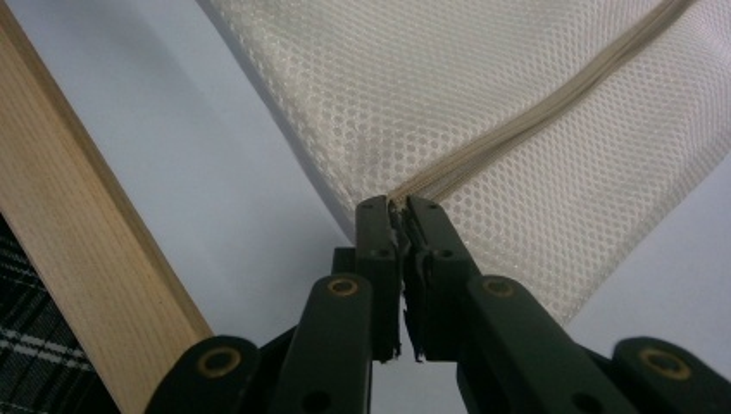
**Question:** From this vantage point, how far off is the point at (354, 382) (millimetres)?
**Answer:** Approximately 47 millimetres

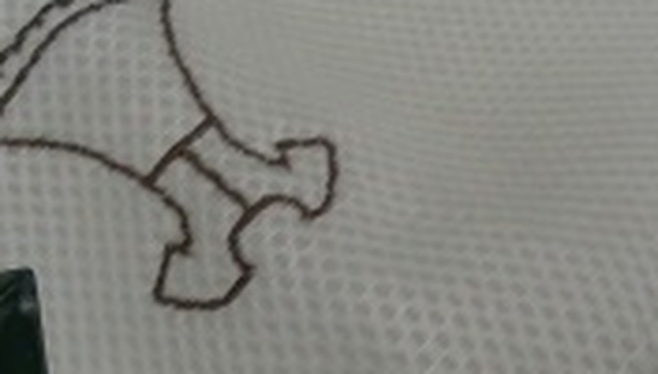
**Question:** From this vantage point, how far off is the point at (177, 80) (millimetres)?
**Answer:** Approximately 173 millimetres

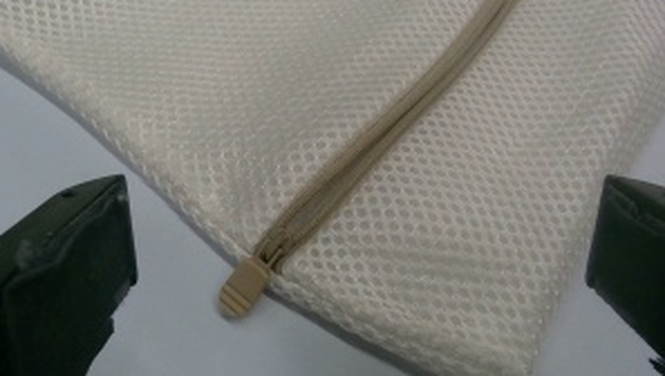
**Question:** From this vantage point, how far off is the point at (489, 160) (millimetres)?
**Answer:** Approximately 166 millimetres

